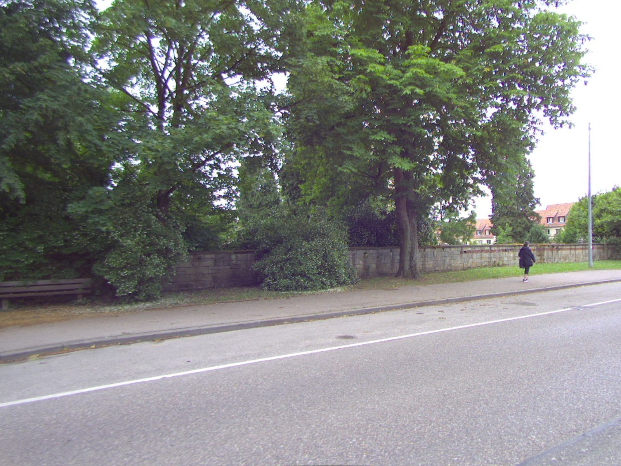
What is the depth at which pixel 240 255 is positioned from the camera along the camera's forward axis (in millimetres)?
14599

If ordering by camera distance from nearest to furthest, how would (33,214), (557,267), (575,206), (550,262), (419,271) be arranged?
(33,214) → (419,271) → (557,267) → (550,262) → (575,206)

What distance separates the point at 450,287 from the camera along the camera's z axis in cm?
1250

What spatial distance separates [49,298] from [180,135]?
18.0ft

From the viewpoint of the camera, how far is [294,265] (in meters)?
12.6

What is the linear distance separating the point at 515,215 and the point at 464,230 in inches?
372

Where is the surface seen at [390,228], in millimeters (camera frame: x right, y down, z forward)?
(4064, -198, 19094)

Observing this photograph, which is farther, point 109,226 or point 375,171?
point 375,171

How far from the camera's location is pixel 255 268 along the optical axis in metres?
13.8

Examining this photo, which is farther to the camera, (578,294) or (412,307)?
(578,294)

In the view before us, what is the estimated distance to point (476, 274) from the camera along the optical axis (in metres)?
16.3

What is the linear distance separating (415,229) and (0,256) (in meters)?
15.6

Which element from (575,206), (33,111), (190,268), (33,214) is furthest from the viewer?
(575,206)

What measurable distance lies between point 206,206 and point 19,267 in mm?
7616

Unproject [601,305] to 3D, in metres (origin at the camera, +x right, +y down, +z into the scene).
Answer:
(7.13, 1.71, 9.00)

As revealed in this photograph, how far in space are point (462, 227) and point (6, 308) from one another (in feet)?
200

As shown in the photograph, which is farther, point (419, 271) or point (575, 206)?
point (575, 206)

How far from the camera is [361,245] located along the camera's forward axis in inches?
679

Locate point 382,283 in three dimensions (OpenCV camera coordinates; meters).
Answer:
(2.59, 1.73, 13.53)

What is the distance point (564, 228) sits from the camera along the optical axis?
3528 centimetres

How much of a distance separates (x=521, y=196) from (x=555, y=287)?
5379cm

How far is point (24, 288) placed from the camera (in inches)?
446

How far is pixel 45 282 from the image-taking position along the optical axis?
10447 mm
